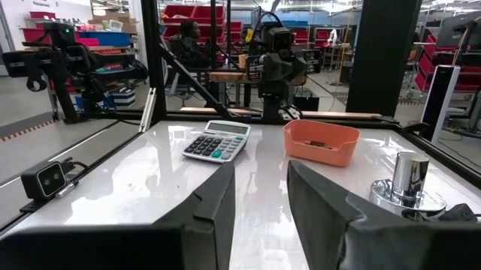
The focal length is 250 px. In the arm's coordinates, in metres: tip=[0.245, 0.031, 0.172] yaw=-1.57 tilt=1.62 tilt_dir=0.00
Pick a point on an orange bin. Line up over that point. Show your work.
Orange bin: at (319, 154)
Spot straight below the gripper: below the image
Offset right in the image ≈ 0.159 m
Offset up in the image ≈ 0.378 m
Image right, in the arm's axes = (cos(yaw), sin(yaw)) = (cos(-1.57), sin(-1.57)) = (0.001, -1.000)
Image up, in the arm's axes = (-sin(yaw), cos(yaw)) = (1.000, 0.001)
Move = offset right × image right + offset up × image up = 0.159 × (0.001, -1.000) + 0.378 × (1.000, 0.001) = (0.378, -0.159) m
New position = tip + move = (0.245, 0.031) + (0.378, -0.159) = (0.623, -0.128) m
Length of the move = √(0.378² + (-0.159)²) = 0.410 m
Lined up before the move (within 0.02 m)? 0.410 ≥ 0.02, so no
